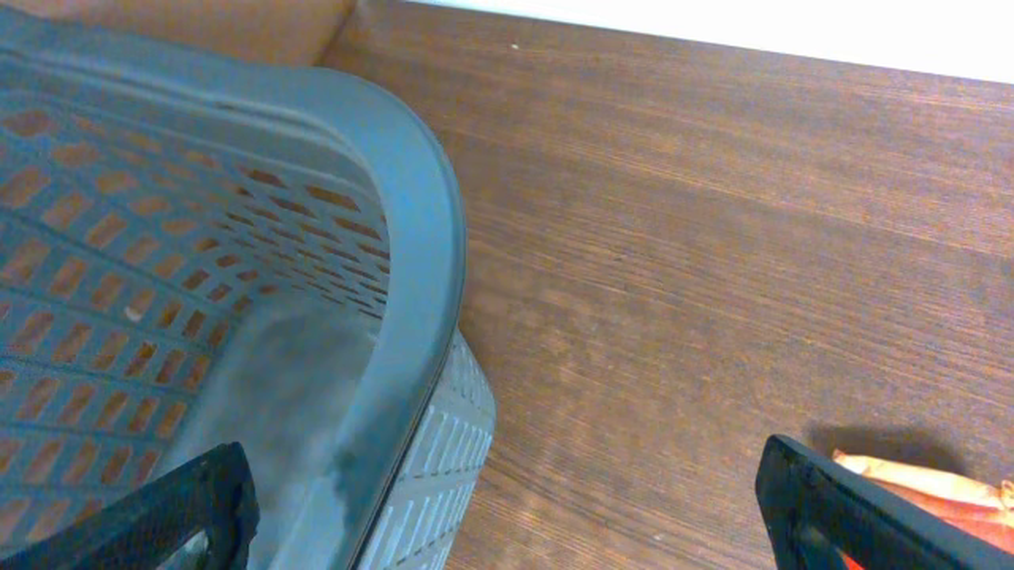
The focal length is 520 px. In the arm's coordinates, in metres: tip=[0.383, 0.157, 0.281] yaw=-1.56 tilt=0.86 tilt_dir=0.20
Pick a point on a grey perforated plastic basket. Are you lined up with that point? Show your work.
Grey perforated plastic basket: pixel (156, 284)
Spot straight below the gripper: (595, 486)
Gap right in the image ≈ -0.273 m
Gap up in the image ≈ 0.122 m
Image right, in the arm's axes = (cos(yaw), sin(yaw)) = (cos(-1.56), sin(-1.56)) = (0.011, -1.000)
Image up, in the arm's axes = (-sin(yaw), cos(yaw)) = (1.000, 0.011)
Move = gap right × image right + gap up × image up = -0.273 × (0.011, -1.000) + 0.122 × (1.000, 0.011) = (0.119, 0.274) m
Target = tip + move = (0.383, 0.157) + (0.119, 0.274) = (0.502, 0.431) m
Distance to move = √(0.119² + 0.274²) = 0.299 m
Lined up (within 0.02 m)? 0.299 ≥ 0.02, so no
